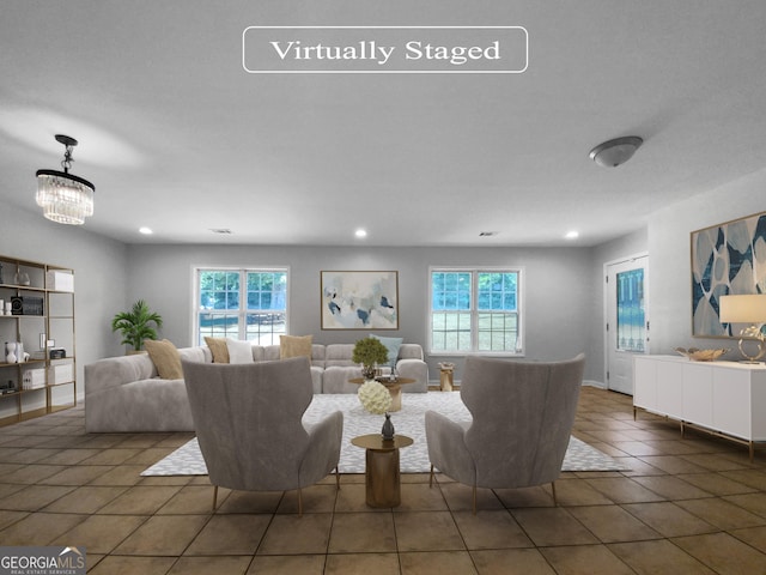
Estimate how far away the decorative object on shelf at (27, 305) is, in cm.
516.4
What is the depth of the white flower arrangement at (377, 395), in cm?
282.4
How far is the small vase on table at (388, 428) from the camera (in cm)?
274.4
